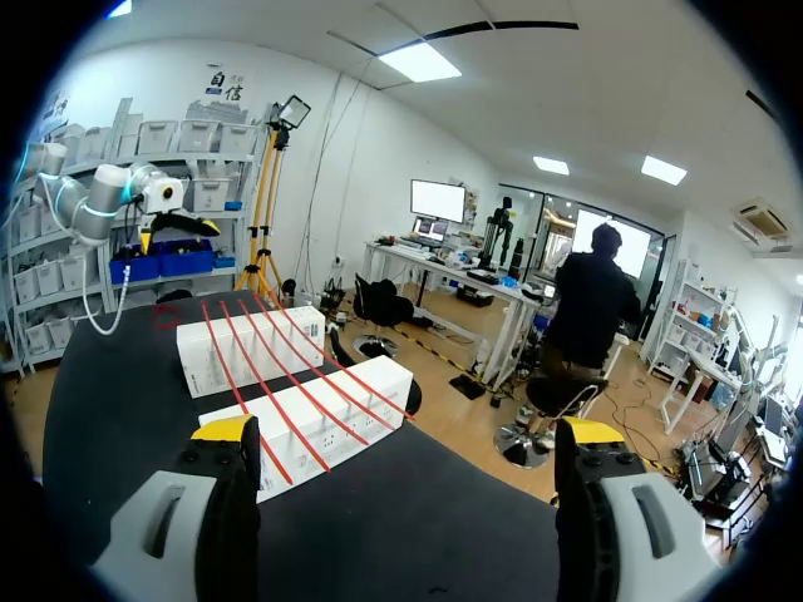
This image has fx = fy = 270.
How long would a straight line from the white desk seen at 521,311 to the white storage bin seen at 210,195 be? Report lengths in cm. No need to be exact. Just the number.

224

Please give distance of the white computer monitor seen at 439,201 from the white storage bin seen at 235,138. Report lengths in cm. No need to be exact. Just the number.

189

